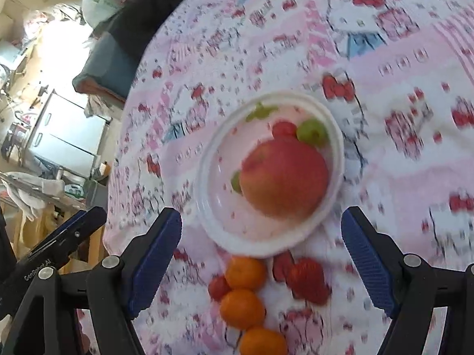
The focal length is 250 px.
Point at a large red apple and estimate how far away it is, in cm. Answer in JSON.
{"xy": [283, 176], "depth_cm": 21.2}
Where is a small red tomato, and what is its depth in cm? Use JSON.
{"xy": [283, 128], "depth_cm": 29.0}
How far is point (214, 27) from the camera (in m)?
0.524
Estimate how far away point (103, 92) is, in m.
0.547
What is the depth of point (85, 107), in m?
0.861
